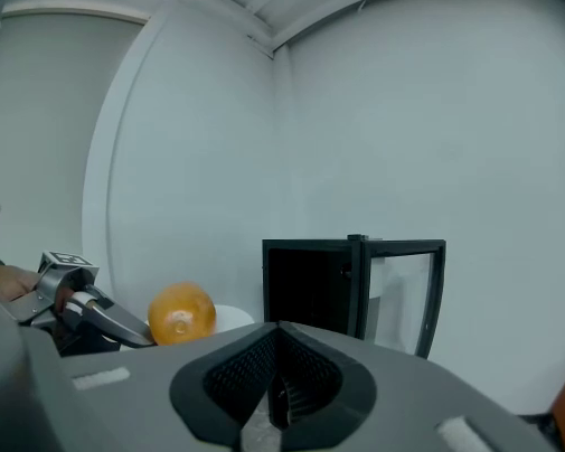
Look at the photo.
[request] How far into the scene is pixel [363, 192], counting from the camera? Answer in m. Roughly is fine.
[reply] about 0.86 m
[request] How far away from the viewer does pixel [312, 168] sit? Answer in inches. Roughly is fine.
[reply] about 41 in
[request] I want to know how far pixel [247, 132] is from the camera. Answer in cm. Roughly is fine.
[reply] about 100 cm
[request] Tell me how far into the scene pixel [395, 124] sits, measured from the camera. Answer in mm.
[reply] about 748 mm
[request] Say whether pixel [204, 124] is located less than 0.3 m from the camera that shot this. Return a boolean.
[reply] false
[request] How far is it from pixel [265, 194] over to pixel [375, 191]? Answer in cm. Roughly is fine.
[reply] about 64 cm
